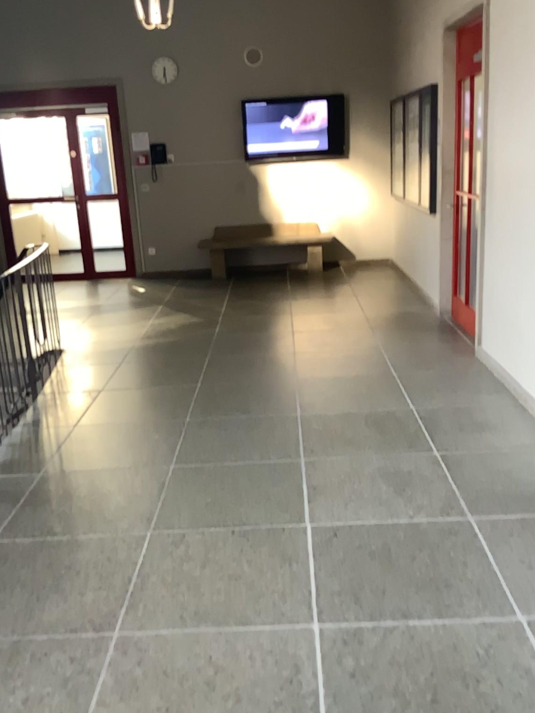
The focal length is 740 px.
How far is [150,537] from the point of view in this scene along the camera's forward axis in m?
3.16

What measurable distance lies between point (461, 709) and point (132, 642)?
1075 millimetres

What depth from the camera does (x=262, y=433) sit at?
167 inches

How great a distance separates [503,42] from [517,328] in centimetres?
172

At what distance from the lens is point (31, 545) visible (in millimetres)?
3170

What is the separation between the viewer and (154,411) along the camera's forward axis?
15.2 ft

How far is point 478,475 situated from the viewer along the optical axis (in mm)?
3559

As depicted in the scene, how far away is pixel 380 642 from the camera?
2.44 m

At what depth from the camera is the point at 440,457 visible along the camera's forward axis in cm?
378

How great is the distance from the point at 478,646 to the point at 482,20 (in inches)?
157

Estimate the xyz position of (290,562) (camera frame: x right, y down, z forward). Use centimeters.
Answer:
(9, 81, 293)

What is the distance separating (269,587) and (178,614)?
1.17ft

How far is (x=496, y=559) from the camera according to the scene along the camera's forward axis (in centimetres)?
287

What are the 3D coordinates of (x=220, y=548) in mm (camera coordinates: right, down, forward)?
(-195, 790, 3055)

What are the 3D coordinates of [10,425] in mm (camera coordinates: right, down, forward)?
(-1523, 413, 4379)

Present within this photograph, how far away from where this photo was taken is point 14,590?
2.85m
